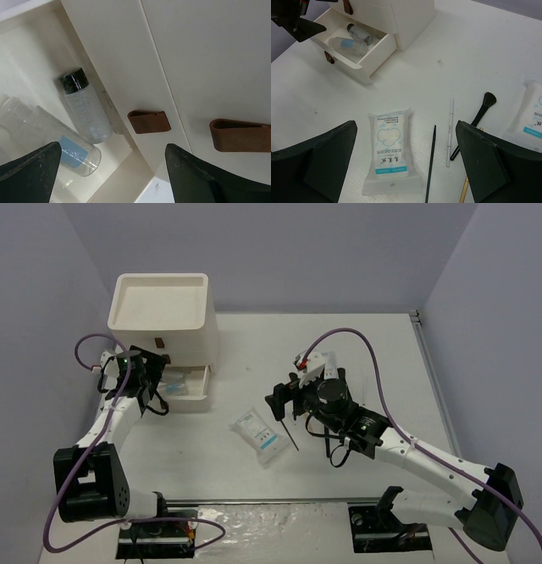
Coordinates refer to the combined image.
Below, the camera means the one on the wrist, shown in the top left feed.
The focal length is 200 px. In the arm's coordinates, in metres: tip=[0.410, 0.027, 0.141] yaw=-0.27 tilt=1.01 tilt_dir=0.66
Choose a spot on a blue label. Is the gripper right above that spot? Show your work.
Blue label: pixel (73, 152)
Going straight down, the gripper lands at: (63, 132)
Offset right in the image ≈ 0.010 m
Offset up in the image ≈ -0.022 m
Image right, in the arm's axes = (cos(yaw), sin(yaw)) = (cos(-0.27), sin(-0.27)) = (0.964, -0.267)
Image up, in the arm's axes = (-sin(yaw), cos(yaw)) = (0.267, 0.964)
Move = offset right × image right + offset up × image up = 0.010 × (0.964, -0.267) + (-0.022) × (0.267, 0.964) = (0.004, -0.024) m
Goal = tip + move = (0.410, 0.027) + (0.004, -0.024) = (0.414, 0.003) m
Distance to move = √(0.004² + (-0.024)²) = 0.024 m
Lined up (within 0.02 m)? 0.024 ≥ 0.02, so no
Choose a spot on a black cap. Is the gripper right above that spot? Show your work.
Black cap: pixel (75, 81)
Going straight down, the gripper lands at: (63, 132)
Offset right in the image ≈ 0.020 m
Offset up in the image ≈ 0.054 m
Image right, in the arm's axes = (cos(yaw), sin(yaw)) = (cos(-0.27), sin(-0.27)) = (0.964, -0.267)
Image up, in the arm's axes = (-sin(yaw), cos(yaw)) = (0.267, 0.964)
Move = offset right × image right + offset up × image up = 0.020 × (0.964, -0.267) + 0.054 × (0.267, 0.964) = (0.034, 0.047) m
Goal = tip + move = (0.410, 0.027) + (0.034, 0.047) = (0.444, 0.074) m
Distance to move = √(0.034² + 0.047²) = 0.058 m
Lined up (within 0.02 m)? 0.058 ≥ 0.02, so no
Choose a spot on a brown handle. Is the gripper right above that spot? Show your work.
Brown handle: pixel (149, 121)
Going straight down, the gripper lands at: (63, 132)
Offset right in the image ≈ 0.042 m
Offset up in the image ≈ 0.016 m
Image right, in the arm's axes = (cos(yaw), sin(yaw)) = (cos(-0.27), sin(-0.27)) = (0.964, -0.267)
Image up, in the arm's axes = (-sin(yaw), cos(yaw)) = (0.267, 0.964)
Move = offset right × image right + offset up × image up = 0.042 × (0.964, -0.267) + 0.016 × (0.267, 0.964) = (0.045, 0.004) m
Goal = tip + move = (0.410, 0.027) + (0.045, 0.004) = (0.455, 0.031) m
Distance to move = √(0.045² + 0.004²) = 0.045 m
Lined up (within 0.02 m)? 0.045 ≥ 0.02, so no
